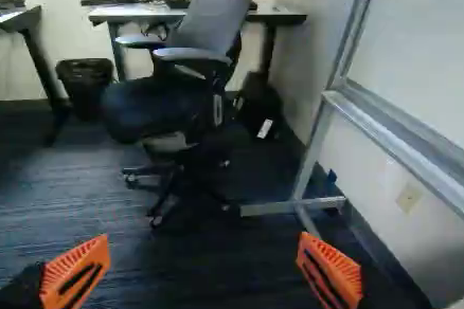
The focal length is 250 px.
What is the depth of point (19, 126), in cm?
187.3
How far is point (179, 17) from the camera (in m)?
1.364
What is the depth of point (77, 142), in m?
1.736
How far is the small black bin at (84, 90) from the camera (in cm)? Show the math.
Actual span ~ 43.9 cm
Edge pixels: (84, 58), (84, 120)
Span in the image = 120 - 58 = 62 px
Distance = focal length * actual span / span in the image = 250 * 43.9 / 62 = 177.0 cm
